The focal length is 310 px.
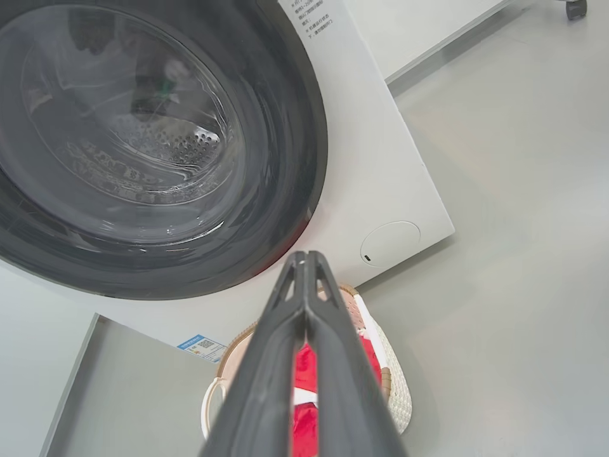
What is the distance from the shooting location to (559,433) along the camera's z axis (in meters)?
0.326

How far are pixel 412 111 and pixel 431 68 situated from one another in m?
0.212

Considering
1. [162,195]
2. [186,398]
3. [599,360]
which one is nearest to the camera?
[599,360]

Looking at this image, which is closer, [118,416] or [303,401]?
[303,401]

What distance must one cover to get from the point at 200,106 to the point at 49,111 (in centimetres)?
18.1

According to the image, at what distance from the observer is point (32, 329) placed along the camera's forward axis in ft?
3.513

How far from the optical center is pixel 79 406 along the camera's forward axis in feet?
3.599

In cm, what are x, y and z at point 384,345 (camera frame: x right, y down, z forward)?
(10.6, 15.6, 40.2)

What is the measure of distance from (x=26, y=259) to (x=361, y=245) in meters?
0.506

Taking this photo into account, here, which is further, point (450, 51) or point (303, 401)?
point (450, 51)

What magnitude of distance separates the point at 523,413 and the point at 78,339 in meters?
1.418

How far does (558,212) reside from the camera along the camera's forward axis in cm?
49.8

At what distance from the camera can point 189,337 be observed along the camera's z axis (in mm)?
634

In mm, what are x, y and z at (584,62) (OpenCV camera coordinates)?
(621, -370, 674)

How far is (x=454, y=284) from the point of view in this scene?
53.1 centimetres

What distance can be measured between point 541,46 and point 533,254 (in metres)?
0.654

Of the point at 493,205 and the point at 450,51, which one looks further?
the point at 450,51

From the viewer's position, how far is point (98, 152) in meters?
0.448

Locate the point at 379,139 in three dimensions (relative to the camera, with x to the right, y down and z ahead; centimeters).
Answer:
(10.6, -12.6, 45.1)

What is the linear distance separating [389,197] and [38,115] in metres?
0.485

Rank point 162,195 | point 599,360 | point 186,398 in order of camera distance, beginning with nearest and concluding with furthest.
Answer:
point 599,360 → point 162,195 → point 186,398

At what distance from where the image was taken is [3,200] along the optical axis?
416 millimetres

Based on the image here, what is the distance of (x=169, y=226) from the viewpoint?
490 millimetres
